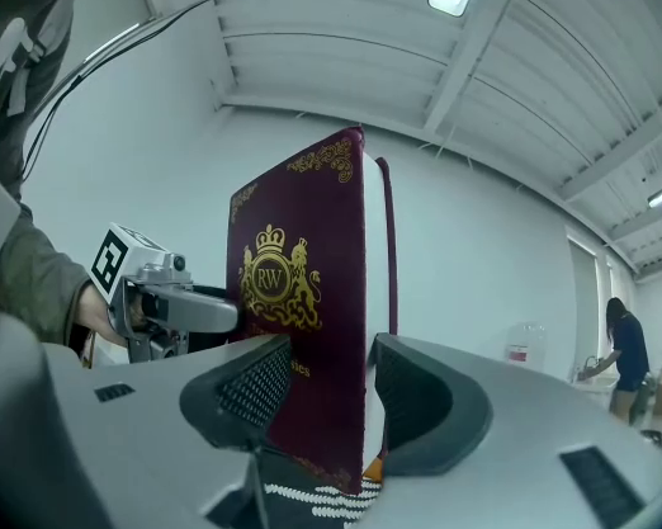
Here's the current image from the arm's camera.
1. Of the spot at [369, 292] and the spot at [474, 166], which has the smaller depth?
the spot at [369, 292]
2. Estimate the true distance between the spot at [324, 91] and the spot at [402, 270].
approximately 1.557 metres
3. is the spot at [389, 75] more distant from the lens than the spot at [324, 91]
no
4. What's the depth to the spot at [430, 131]?
approximately 1.206 metres
